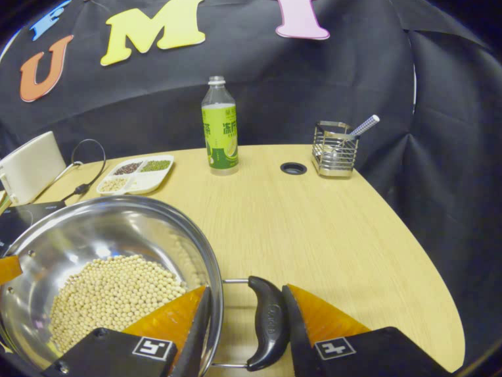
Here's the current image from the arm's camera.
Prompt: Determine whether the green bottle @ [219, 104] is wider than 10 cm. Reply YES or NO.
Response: NO

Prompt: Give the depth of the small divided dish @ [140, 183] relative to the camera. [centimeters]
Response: About 38.2 cm

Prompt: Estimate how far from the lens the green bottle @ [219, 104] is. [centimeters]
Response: About 32.5 cm

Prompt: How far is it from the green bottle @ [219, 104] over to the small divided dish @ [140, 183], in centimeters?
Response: About 22.7 cm

